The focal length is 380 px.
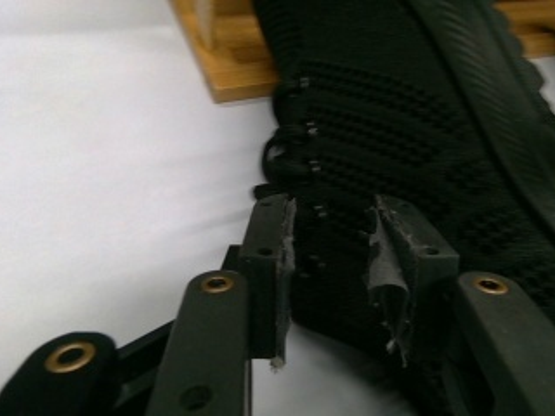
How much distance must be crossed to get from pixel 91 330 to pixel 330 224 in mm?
92

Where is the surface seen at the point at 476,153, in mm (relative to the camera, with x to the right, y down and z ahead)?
(64, -18, 118)

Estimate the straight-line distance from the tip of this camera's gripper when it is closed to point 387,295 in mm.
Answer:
30

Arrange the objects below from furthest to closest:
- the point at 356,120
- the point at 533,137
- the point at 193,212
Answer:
the point at 193,212 → the point at 356,120 → the point at 533,137

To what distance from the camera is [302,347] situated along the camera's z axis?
139 millimetres

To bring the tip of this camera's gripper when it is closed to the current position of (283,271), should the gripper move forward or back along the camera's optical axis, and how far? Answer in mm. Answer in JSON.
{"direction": "back", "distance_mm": 32}

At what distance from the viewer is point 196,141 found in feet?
0.638

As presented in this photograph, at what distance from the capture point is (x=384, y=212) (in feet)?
0.335

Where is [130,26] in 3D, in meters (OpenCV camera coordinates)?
(-0.094, -0.116, 0.245)

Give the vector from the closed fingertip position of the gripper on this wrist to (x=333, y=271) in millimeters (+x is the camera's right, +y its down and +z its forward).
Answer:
(2, 15, 16)

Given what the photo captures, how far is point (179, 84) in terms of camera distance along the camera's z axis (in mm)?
219

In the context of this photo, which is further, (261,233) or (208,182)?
(208,182)

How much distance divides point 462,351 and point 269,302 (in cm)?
3.9

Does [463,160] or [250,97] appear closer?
[463,160]

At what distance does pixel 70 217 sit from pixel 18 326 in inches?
1.80

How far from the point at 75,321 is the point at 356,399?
103 mm

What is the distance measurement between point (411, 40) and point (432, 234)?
0.291 ft

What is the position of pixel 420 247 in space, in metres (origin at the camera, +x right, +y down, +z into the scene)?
(0.031, 0.008, 0.080)

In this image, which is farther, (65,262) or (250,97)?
(250,97)

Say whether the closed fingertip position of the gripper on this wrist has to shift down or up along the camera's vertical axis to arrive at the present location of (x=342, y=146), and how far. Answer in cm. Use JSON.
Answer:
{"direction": "up", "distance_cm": 3.0}

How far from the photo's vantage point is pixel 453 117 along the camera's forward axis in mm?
125

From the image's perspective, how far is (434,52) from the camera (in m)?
0.133

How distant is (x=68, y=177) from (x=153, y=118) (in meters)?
0.052

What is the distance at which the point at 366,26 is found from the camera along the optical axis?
151 mm

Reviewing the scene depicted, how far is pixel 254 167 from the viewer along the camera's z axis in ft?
0.621

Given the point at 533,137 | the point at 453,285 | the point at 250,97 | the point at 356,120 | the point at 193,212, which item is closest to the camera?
the point at 453,285

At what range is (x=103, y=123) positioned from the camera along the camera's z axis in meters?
0.192
